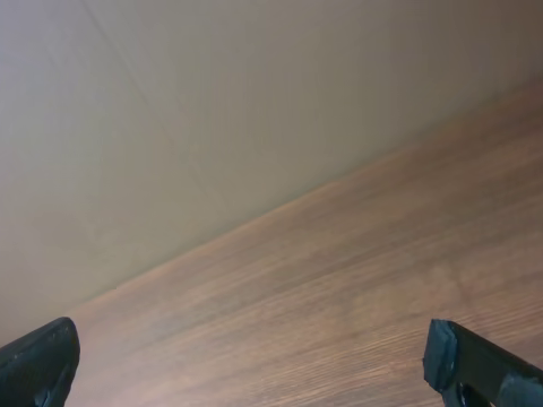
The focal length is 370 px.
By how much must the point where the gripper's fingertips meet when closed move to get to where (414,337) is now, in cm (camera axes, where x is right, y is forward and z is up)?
(12.0, 20.7, -7.4)

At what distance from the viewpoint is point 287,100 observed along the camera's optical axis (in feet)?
1.898

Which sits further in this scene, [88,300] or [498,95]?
[88,300]

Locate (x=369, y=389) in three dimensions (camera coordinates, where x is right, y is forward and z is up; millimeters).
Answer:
(75, 285, -144)

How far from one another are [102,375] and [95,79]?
449 mm

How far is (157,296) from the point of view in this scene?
611mm

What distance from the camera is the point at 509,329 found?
268 mm

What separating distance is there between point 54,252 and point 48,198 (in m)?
0.124

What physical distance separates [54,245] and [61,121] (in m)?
0.265

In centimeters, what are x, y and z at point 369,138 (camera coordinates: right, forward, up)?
(15.8, 60.1, 10.5)

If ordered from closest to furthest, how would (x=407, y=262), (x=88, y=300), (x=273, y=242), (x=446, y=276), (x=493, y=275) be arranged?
(x=493, y=275)
(x=446, y=276)
(x=407, y=262)
(x=273, y=242)
(x=88, y=300)

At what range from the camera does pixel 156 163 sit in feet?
2.086

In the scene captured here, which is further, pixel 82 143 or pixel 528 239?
pixel 82 143

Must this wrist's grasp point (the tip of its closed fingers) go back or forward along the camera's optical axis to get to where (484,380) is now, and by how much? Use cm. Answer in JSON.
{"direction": "back", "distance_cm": 1.9}

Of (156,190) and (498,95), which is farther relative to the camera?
(156,190)

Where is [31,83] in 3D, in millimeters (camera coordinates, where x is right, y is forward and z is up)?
(-396, 583, 198)

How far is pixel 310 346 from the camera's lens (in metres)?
0.351

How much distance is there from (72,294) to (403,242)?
0.700m

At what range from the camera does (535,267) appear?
11.71 inches

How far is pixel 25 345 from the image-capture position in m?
0.073

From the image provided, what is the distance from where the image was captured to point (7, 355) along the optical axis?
0.068 m

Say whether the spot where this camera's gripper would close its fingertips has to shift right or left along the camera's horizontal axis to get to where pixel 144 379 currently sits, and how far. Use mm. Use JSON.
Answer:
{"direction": "left", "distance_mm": 152}

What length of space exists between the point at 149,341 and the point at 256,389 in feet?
0.749

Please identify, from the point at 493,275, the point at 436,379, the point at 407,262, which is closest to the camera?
the point at 436,379

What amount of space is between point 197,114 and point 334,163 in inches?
9.47

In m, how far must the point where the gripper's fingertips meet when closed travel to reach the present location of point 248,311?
0.367

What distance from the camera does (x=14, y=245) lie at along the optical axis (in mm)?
726
